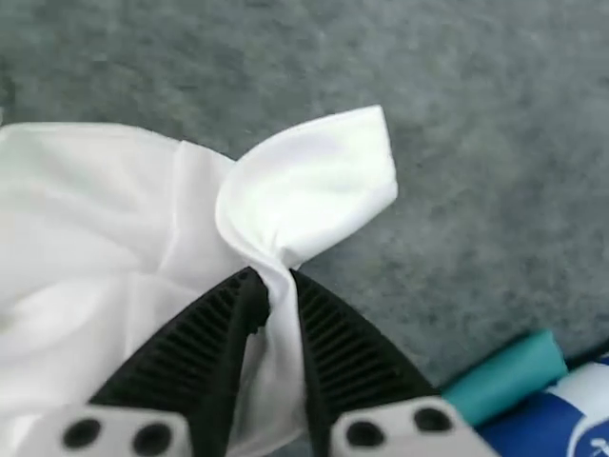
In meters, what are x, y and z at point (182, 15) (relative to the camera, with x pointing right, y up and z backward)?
(-0.031, 0.055, -0.114)

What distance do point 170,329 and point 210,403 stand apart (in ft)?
0.079

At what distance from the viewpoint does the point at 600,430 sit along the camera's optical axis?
13.7cm

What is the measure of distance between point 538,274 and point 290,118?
102mm

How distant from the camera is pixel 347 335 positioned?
0.102 meters

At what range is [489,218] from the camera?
14.2 cm

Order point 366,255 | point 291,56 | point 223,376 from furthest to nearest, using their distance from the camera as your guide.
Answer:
point 366,255 → point 291,56 → point 223,376

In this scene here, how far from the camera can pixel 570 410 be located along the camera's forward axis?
140 millimetres

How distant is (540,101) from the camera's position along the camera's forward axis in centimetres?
13.2

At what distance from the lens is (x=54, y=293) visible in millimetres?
124

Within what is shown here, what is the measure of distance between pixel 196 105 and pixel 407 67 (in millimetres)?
61

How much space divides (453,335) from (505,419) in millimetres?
32

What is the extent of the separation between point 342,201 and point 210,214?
1.49 inches

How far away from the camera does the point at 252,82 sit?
121 mm

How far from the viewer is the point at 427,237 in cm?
14.1

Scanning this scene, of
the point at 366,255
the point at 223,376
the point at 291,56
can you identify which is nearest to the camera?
the point at 223,376

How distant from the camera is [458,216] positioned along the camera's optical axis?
0.140 m

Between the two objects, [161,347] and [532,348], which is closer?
[161,347]

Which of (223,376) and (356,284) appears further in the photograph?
(356,284)

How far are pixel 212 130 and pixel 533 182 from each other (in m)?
0.102

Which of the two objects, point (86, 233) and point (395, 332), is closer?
point (86, 233)

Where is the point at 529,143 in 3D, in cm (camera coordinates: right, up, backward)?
(7.2, 2.5, -13.5)

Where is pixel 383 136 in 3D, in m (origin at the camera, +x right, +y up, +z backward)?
(0.024, 0.025, -0.122)
